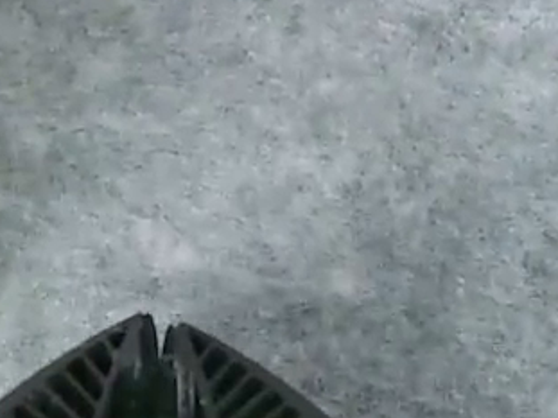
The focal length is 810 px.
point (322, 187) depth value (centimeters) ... 19.7
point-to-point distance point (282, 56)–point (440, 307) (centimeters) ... 7.4
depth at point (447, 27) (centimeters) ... 22.2
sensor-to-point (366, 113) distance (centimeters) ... 20.7
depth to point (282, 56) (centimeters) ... 21.0
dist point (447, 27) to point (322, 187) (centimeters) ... 6.0
